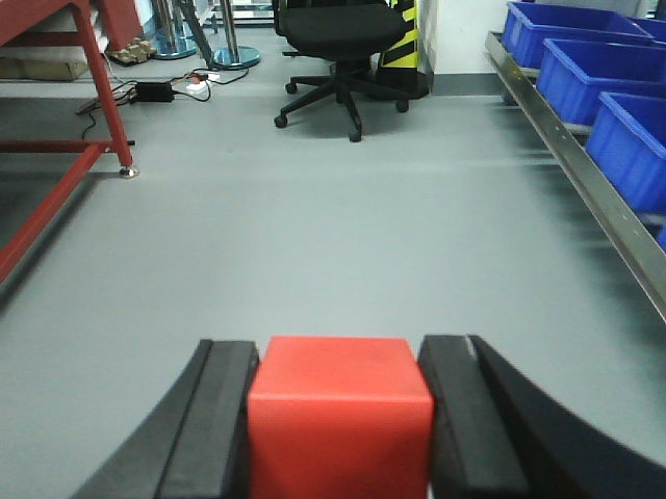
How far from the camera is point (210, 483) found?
75 millimetres

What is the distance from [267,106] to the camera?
8.344ft

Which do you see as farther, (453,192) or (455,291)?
(453,192)

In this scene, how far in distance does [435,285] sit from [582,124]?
66.3 cm

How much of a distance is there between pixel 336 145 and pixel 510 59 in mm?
759

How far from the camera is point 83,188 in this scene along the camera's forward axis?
6.578ft

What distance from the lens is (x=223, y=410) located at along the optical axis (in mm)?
91

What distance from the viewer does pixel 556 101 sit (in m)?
1.67

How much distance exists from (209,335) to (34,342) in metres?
0.47

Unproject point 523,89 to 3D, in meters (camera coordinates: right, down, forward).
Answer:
(0.680, -0.507, 1.853)

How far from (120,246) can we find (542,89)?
1511mm

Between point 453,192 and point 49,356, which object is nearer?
point 49,356

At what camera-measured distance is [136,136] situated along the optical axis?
233.7 centimetres

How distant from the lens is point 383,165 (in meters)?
2.06

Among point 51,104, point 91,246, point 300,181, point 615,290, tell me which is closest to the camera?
point 615,290

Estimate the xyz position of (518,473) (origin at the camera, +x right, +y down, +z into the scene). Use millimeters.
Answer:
(28, 37, 78)

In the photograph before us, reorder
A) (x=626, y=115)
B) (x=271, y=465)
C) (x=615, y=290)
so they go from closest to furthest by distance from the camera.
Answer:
(x=271, y=465) < (x=626, y=115) < (x=615, y=290)

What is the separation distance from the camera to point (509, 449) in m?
0.08

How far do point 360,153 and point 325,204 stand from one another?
0.39m

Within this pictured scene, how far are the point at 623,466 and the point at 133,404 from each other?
1331 mm

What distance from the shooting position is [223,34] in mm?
3387

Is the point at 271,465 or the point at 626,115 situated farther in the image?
the point at 626,115

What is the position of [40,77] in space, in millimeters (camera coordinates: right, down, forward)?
(-1623, -855, 2877)
